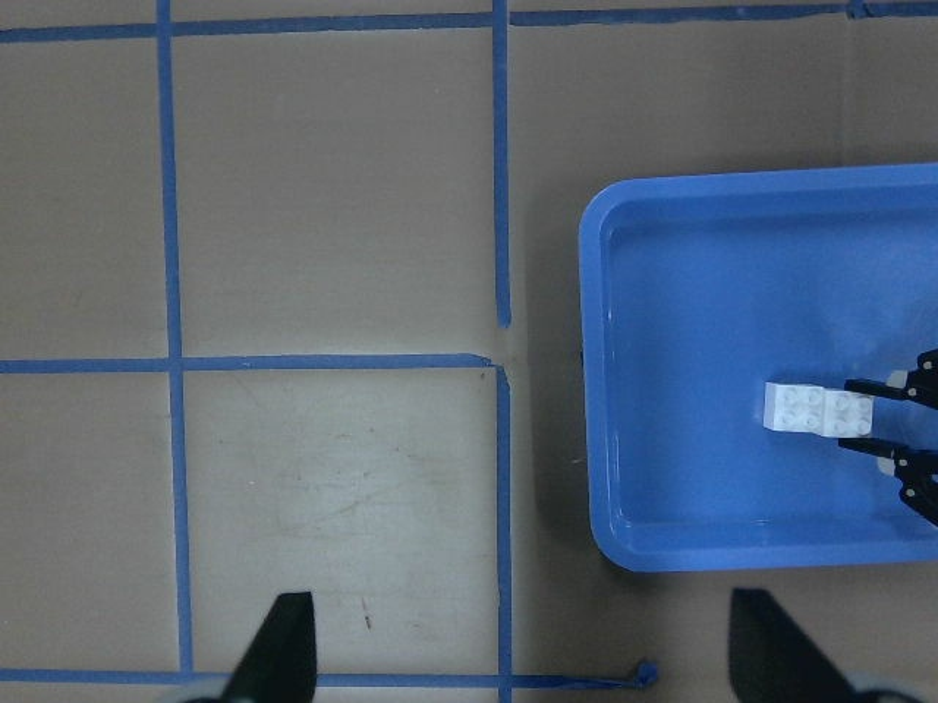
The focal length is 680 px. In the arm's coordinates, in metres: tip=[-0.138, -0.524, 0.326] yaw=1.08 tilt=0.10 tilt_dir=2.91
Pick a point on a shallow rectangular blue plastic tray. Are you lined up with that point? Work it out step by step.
Shallow rectangular blue plastic tray: pixel (727, 284)
Spot straight below the gripper: (506, 425)
Offset right in the image ≈ 0.158 m
Offset up in the image ≈ 0.097 m
Image right, in the arm's axes = (cos(yaw), sin(yaw)) = (cos(1.08), sin(1.08)) = (0.471, 0.882)
Image up, in the arm's axes = (-sin(yaw), cos(yaw)) = (-0.882, 0.471)
Move = offset right × image right + offset up × image up = 0.158 × (0.471, 0.882) + 0.097 × (-0.882, 0.471) = (-0.011, 0.185) m
New position = tip + move = (-0.138, -0.524) + (-0.011, 0.185) = (-0.149, -0.339) m
Distance to move = √((-0.011)² + 0.185²) = 0.185 m
Lined up (within 0.02 m)? 0.185 ≥ 0.02, so no
